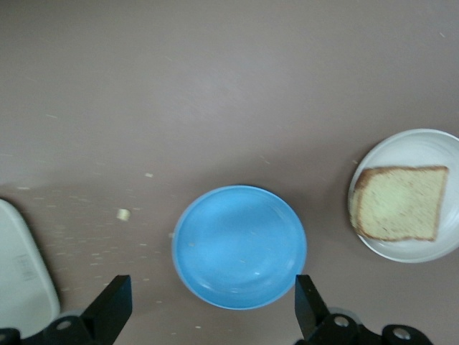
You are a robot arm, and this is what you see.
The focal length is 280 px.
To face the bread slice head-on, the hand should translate 10 inches right and 0 inches up.
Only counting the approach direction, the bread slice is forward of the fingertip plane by 9 inches.
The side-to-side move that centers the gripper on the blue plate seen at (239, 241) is 1 inch right.
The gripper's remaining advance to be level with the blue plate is 10 inches.
